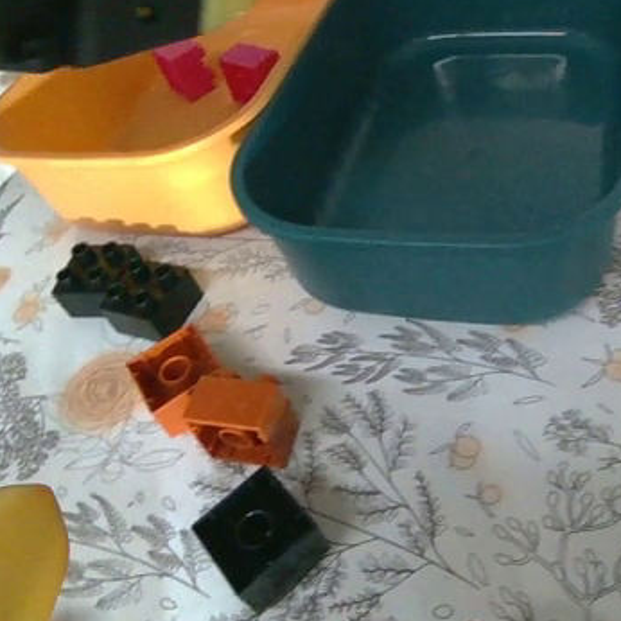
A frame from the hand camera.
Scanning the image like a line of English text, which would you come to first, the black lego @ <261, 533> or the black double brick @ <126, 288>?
The black double brick

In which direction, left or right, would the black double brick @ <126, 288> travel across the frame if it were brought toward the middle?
Right

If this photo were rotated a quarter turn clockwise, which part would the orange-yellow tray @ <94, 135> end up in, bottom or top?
Top

